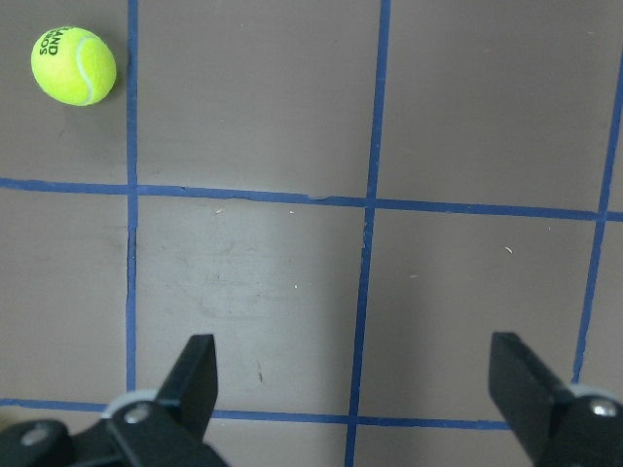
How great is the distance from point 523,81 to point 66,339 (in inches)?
20.94

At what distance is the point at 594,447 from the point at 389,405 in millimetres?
433

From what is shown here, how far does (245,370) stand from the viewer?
0.483m

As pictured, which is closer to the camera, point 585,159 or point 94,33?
point 94,33

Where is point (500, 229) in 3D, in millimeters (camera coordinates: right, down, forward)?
(186, -3, 467)

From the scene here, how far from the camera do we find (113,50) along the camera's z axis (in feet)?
1.418

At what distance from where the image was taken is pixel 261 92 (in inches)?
17.37

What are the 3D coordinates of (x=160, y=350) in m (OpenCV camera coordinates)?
(-0.167, 0.125, 0.477)

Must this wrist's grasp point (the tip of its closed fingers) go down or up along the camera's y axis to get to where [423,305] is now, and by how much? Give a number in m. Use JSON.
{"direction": "down", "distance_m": 0.039}

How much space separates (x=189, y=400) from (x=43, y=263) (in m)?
0.424

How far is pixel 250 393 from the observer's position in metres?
0.487

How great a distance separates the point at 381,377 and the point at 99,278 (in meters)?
0.311

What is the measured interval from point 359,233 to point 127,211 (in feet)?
0.770

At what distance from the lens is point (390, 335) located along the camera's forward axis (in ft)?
1.577

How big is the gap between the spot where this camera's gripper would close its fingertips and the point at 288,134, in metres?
0.321

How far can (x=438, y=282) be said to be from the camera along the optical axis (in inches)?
18.64

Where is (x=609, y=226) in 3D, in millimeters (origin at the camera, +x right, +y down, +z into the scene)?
(300, -6, 469)

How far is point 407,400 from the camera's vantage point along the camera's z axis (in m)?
0.492

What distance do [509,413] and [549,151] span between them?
39.5 cm

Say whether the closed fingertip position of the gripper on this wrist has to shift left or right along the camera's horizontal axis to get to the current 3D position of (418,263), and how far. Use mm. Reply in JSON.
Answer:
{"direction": "right", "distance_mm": 90}

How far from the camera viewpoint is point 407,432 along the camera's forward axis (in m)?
0.498

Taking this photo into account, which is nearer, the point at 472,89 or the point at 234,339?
the point at 472,89

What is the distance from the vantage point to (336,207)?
18.08 inches

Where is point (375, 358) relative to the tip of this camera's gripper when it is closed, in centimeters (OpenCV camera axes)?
(4.8, 9.6, 32.5)
